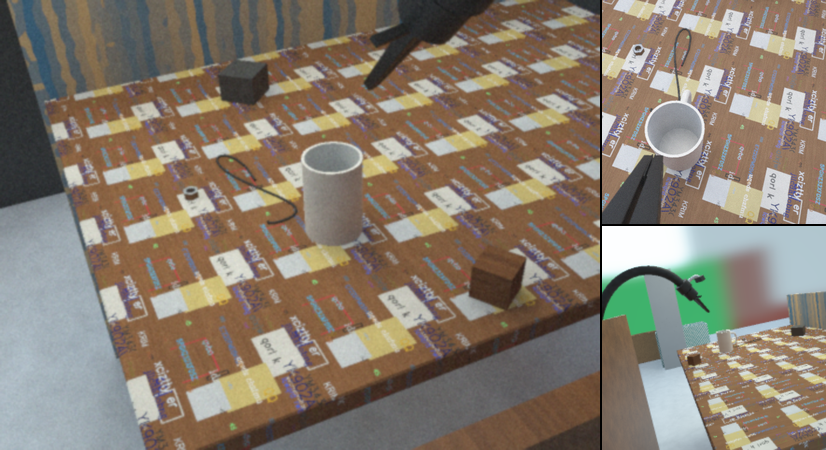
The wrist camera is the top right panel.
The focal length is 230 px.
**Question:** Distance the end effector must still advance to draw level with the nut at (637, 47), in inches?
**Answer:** 12.9 inches

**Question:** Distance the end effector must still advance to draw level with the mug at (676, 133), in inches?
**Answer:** 8.7 inches

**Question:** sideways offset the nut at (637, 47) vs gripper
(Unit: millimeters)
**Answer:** 86 millimeters to the left

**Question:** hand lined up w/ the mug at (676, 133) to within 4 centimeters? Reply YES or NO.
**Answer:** NO

